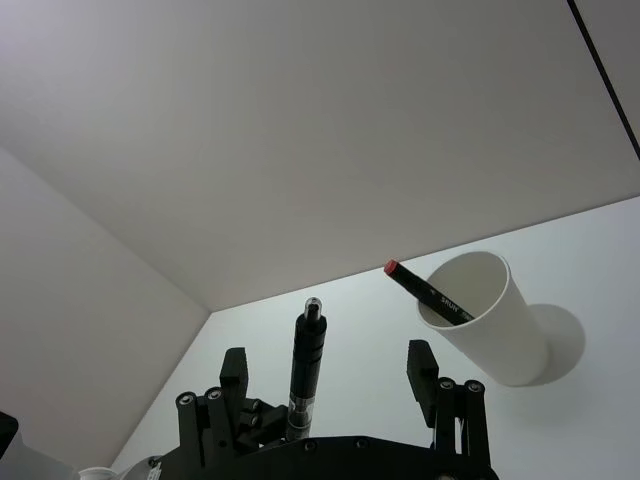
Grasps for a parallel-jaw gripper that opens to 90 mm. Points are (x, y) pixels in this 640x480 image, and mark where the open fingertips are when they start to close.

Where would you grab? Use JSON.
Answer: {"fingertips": [[395, 302], [447, 233]]}

